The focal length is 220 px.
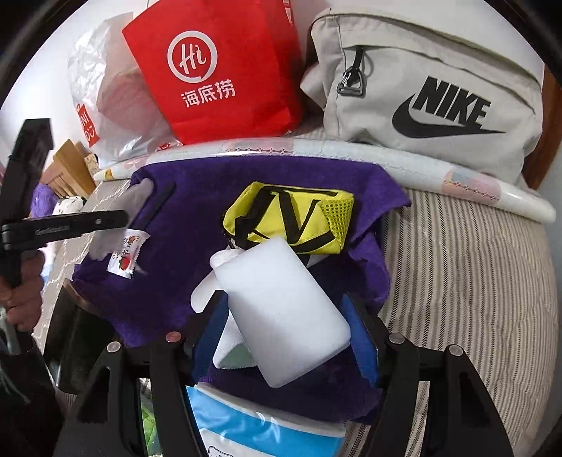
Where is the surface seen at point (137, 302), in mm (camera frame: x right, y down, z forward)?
(-157, 67, 183)

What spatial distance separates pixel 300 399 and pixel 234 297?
0.093m

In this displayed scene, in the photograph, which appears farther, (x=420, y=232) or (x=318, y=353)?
(x=420, y=232)

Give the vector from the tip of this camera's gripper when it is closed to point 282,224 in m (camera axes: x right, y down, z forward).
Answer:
(-0.003, -0.048, 0.040)

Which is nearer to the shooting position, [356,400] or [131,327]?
[356,400]

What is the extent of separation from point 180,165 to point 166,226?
86 mm

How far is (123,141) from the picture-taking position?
0.948 feet

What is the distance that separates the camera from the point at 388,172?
0.626ft

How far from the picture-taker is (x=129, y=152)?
0.307m

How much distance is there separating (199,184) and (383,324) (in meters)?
0.252

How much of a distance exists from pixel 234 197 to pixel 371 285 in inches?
6.82

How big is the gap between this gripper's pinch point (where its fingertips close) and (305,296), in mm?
27

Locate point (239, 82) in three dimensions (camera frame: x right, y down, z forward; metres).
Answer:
(-0.060, -0.204, 0.223)

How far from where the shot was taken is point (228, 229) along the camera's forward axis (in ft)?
0.560

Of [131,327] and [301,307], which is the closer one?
[301,307]

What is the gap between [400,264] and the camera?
0.171 meters

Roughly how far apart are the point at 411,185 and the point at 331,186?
0.089 meters

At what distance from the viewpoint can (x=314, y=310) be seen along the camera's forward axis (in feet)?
0.330

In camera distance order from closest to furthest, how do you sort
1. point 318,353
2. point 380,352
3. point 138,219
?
point 380,352, point 318,353, point 138,219

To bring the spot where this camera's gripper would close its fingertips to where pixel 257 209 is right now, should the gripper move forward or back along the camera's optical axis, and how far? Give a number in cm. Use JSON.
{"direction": "forward", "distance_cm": 5.3}

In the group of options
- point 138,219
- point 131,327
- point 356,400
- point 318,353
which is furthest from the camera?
point 138,219

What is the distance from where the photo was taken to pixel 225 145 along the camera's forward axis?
0.807 ft

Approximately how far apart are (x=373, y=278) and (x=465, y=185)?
16.3 centimetres

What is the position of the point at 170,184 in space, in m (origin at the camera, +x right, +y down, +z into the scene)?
(-0.164, -0.078, 0.269)

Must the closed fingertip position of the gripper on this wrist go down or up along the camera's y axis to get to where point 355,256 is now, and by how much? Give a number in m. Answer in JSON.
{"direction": "up", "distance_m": 0.024}

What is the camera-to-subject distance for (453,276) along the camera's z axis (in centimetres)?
15.2

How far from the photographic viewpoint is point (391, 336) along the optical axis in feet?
0.236
